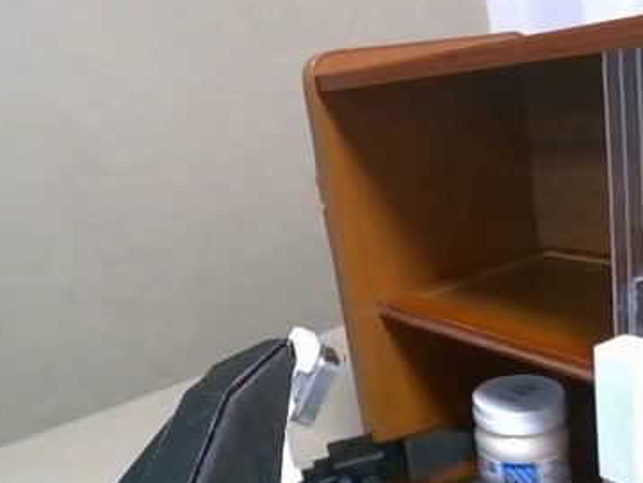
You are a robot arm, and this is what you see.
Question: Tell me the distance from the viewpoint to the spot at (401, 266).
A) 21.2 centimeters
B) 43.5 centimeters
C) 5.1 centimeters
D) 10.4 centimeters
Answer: B

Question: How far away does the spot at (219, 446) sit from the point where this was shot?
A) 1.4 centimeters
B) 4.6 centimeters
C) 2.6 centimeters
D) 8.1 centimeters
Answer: D

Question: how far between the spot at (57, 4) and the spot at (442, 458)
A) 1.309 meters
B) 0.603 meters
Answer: B

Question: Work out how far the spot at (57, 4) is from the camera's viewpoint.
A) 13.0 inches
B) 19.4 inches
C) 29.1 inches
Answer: C

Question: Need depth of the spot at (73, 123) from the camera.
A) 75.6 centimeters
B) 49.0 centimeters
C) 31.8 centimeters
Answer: A

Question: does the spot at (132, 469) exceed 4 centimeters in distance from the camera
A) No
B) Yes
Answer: B

